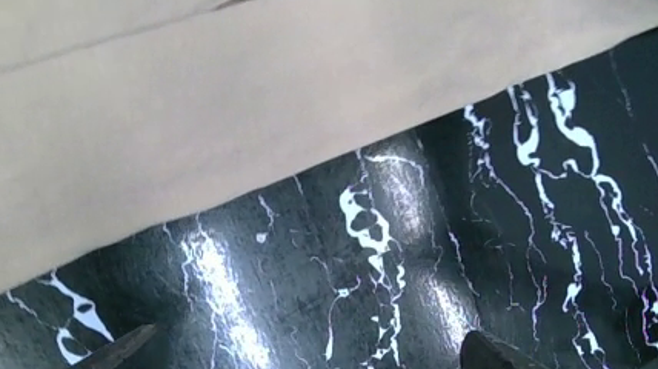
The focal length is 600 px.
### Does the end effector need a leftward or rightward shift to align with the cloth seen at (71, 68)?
left

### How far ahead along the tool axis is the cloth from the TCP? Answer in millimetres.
176

